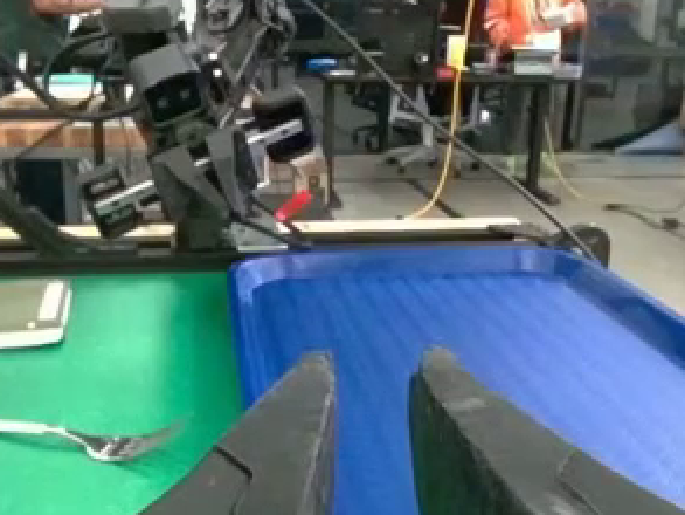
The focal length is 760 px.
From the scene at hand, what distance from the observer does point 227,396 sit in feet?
1.653

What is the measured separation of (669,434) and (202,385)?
0.304 meters

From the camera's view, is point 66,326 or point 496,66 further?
point 496,66

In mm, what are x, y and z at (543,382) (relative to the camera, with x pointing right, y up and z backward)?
(140, -88, -538)

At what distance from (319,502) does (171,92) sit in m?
0.525

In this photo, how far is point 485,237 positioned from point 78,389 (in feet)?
1.643

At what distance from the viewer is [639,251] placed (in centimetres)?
372.6

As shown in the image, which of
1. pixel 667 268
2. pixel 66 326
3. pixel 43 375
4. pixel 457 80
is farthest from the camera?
pixel 457 80

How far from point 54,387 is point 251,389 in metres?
0.140

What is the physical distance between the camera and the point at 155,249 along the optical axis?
2.520 feet

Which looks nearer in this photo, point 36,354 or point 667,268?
point 36,354

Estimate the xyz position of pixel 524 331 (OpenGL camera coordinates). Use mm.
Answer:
(148, -60, -628)

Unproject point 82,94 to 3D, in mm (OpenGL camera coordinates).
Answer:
(-662, 414, -1916)

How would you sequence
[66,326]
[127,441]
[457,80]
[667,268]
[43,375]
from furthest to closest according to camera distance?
[457,80] > [667,268] > [66,326] > [43,375] > [127,441]

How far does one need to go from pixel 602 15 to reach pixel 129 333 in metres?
4.681

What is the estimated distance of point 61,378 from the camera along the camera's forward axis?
1.713ft

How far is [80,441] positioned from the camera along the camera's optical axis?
1.459 feet

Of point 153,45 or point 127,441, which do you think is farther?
point 153,45

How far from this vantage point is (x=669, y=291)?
3184mm

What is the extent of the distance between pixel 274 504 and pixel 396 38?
4.178 meters

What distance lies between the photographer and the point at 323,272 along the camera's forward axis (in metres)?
0.744

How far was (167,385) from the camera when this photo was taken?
0.520 m

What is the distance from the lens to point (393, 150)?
475.9cm
